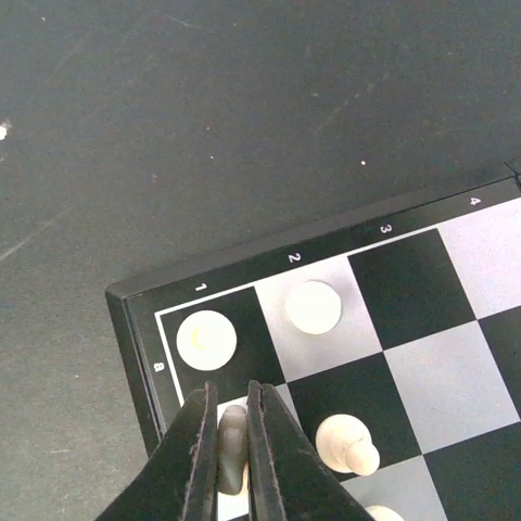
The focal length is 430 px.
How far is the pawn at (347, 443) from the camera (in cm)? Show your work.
Physical size ≈ 1.5 cm
Endpoints: (347, 415), (347, 472)
Size in pixels = 472 − 415 = 57 px
Distance = focal length × physical size ÷ size in pixels = 430 × 1.5 ÷ 57 = 11.3 cm
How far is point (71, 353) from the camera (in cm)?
14.8
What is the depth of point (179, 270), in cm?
13.9
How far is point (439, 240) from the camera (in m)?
0.137
